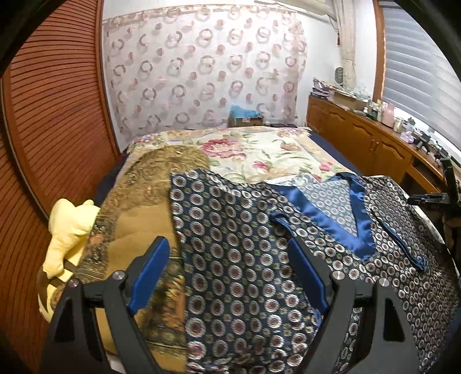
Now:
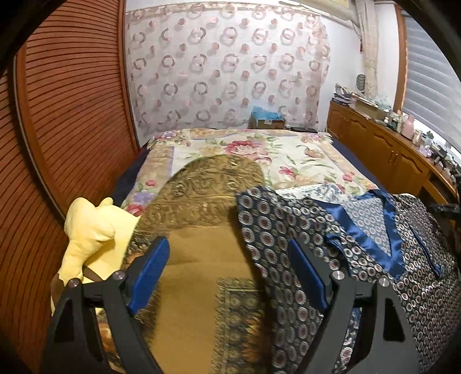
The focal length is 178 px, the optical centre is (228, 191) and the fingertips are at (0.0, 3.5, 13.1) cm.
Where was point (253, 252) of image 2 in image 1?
[177, 222]
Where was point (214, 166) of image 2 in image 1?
[162, 156]
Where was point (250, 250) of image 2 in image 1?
[175, 221]
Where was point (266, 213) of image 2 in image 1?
[199, 192]
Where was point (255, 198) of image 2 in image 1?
[189, 179]
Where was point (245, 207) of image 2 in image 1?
[177, 186]
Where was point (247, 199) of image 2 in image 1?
[180, 179]
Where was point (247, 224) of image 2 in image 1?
[177, 200]
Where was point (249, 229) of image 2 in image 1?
[178, 204]
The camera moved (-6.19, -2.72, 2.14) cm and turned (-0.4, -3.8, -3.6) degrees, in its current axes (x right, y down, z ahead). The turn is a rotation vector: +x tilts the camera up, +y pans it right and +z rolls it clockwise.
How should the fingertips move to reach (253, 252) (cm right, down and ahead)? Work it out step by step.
Same point in image 1: (177, 222)
Lens distortion: small
With the camera's turn undone = (177, 222) rotated by (0.4, 3.8, 3.6) degrees = (188, 217)
Disparity in x = 188 − 253 = -65 px
Pixels from centre = 188 − 228 = -40 px
Depth = (focal length × move right − pixels from centre × move ahead) ÷ disparity = (178 × (-6.19) − (-40) × 2.14) ÷ (-65) = (-1101.82 − (-85.6)) ÷ (-65) = -1016.22 ÷ (-65) = 15.6 cm
Right of the camera ≈ 2.2 cm
Down from the camera ≈ 5.6 cm
From the fingertips = (right, down, depth) − fingertips = (2.2, 5.6, 15.6) − (0.0, 3.5, 13.1) = (2.2, 2.1, 2.5) cm
Would closing now pinch that exact spot? no
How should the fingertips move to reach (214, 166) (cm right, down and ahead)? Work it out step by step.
Same point in image 1: (162, 156)
Lens distortion: too large to triangulate
Estimated depth ≈ 23.8 cm
Right of the camera = (x − centre x) × depth ÷ focal length = (214 − 228) × 23.8 ÷ 178 = -1.9 cm
Down from the camera = (y − centre y) × depth ÷ focal length = (166 − 191) × 23.8 ÷ 178 = -3.3 cm
From the fingertips = (right, down, depth) − fingertips = (-1.9, -3.3, 23.8) − (0.0, 3.5, 13.1) = (-1.9, -6.8, 10.7) cm
Would closing now pinch that exact spot? no
